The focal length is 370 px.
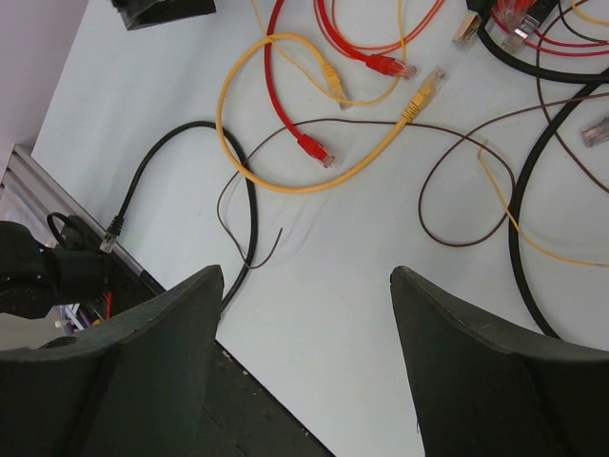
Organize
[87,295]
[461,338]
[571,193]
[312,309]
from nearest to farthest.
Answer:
[461,338], [571,193], [312,309], [87,295]

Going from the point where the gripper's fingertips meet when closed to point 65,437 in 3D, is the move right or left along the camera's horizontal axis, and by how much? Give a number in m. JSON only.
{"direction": "left", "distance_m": 0.038}

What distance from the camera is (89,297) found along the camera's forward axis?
16.70 inches

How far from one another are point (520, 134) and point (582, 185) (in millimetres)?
51

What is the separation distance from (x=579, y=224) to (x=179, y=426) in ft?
0.847

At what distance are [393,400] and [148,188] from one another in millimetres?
343

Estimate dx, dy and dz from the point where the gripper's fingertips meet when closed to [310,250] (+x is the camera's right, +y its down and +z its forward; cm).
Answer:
(0.3, 0.1, 17.9)

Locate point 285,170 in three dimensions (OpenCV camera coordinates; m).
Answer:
(-0.021, -0.056, 0.346)

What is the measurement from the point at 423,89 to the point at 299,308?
0.675 feet

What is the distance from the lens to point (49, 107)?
55.1cm

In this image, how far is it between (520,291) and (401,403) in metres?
0.120

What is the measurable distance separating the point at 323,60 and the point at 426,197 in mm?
153

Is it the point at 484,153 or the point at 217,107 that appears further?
the point at 217,107

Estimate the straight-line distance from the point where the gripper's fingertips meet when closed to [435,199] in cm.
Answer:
16.9

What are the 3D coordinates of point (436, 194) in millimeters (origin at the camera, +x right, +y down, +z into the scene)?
(97, -27, 281)

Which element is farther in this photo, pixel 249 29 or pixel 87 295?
pixel 87 295

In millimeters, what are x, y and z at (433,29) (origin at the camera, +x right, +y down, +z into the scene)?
(98, -159, 290)

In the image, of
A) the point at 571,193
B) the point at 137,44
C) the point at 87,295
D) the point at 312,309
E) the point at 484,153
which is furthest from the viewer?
the point at 137,44

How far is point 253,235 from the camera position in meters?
0.353

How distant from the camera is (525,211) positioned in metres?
0.253

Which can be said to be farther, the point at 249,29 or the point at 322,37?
the point at 249,29

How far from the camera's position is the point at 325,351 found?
1.031 ft

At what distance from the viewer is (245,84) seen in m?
0.375

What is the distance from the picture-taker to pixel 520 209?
0.834 ft

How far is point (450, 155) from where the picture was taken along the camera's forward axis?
0.913 feet

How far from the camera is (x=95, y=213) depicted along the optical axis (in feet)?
1.569

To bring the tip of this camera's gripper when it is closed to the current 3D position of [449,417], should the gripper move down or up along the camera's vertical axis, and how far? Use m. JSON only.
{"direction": "down", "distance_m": 0.028}
